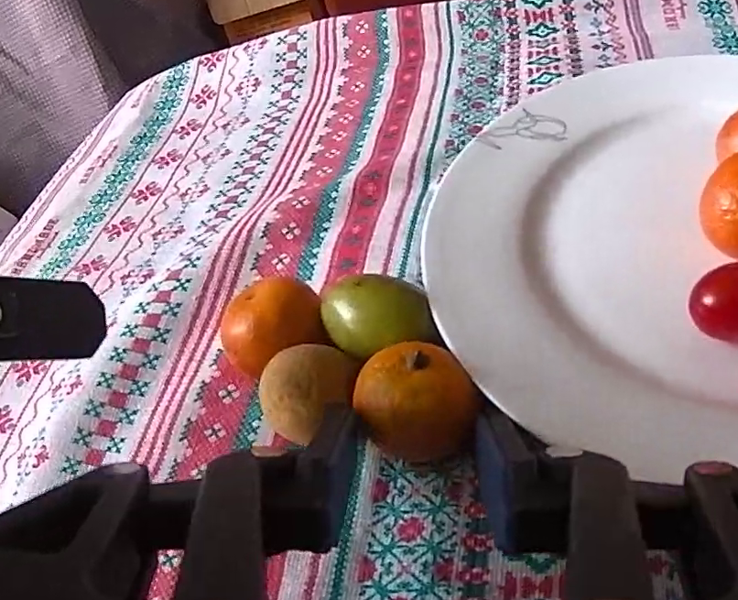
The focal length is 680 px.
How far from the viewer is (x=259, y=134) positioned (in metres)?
0.334

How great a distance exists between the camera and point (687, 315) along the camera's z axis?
0.562 feet

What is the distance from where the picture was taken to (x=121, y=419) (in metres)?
0.214

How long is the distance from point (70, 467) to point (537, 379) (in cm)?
14.7

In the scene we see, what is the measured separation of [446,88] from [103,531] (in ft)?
0.913

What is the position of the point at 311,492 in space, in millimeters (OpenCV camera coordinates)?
(-9, 28, 98)

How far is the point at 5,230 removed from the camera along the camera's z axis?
520 millimetres

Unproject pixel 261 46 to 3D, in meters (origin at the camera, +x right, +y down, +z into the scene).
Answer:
(-0.064, -0.147, 0.375)

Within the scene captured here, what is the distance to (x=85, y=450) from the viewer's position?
0.206 metres

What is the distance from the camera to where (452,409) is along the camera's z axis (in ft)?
0.479

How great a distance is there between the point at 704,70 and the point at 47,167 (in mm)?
541

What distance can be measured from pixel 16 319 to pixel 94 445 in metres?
0.090

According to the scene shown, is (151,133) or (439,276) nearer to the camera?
(439,276)

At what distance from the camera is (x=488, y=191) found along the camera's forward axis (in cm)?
22.2

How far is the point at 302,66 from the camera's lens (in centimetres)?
36.2

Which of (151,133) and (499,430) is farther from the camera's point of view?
(151,133)

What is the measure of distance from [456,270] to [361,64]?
0.199 meters

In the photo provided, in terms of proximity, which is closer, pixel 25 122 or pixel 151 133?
pixel 151 133

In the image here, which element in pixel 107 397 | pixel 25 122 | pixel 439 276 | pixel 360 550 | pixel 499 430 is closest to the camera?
pixel 499 430

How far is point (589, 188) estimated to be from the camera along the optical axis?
8.71 inches

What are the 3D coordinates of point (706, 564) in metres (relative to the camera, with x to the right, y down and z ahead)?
(0.040, 0.033, 0.072)

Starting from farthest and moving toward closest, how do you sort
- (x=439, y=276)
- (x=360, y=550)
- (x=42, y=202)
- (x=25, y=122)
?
(x=25, y=122)
(x=42, y=202)
(x=439, y=276)
(x=360, y=550)

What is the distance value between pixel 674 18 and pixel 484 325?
0.233m
